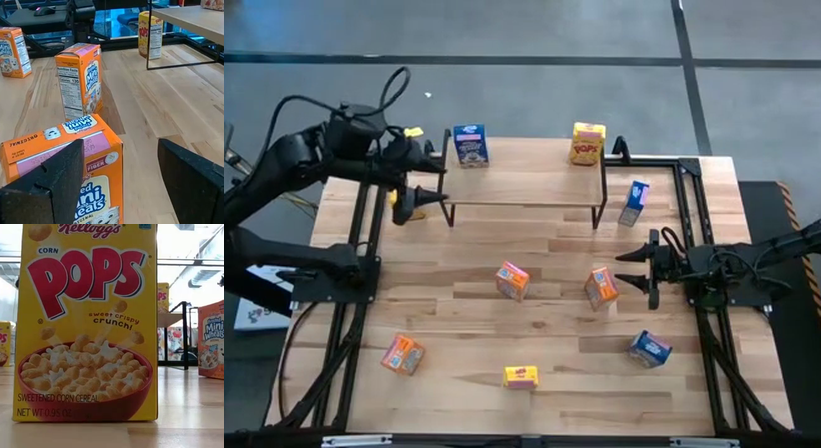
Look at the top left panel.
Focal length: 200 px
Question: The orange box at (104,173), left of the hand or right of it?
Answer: Left.

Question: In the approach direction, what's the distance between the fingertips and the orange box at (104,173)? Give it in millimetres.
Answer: 16 millimetres.

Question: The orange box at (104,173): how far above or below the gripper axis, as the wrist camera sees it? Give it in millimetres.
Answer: Down 31 millimetres.

